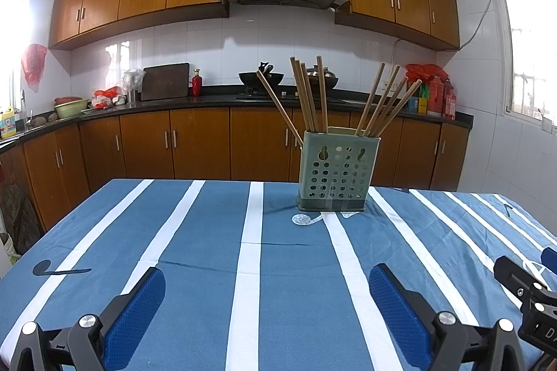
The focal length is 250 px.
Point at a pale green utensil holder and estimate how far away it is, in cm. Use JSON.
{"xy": [338, 160], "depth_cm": 39.9}
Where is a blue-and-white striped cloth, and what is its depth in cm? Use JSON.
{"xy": [267, 345], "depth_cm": 19.7}
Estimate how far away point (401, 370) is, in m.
0.158
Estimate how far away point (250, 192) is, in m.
0.503
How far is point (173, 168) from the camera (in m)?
1.536
